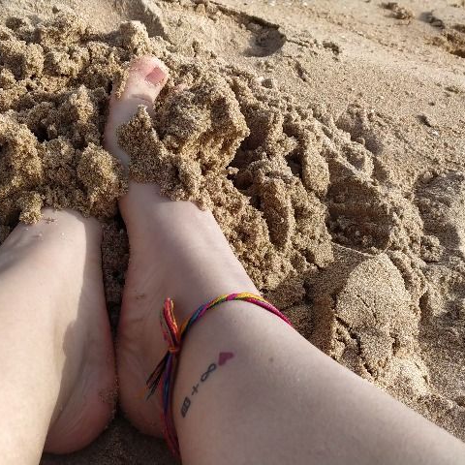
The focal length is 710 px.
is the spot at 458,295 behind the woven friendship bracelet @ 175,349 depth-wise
Yes.

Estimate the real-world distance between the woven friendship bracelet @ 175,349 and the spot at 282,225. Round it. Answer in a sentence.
Going straight from the woven friendship bracelet @ 175,349 to the spot at 282,225 covers 0.12 m.

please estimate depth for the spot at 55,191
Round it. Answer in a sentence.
Seen from the camera, the spot at 55,191 lies at a depth of 0.44 m.

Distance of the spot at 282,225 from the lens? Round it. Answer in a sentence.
The spot at 282,225 has a depth from the camera of 0.45 m.

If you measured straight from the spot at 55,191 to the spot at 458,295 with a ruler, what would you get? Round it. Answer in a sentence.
In the real scene, the spot at 55,191 and the spot at 458,295 are separated by 0.26 m, point to point.

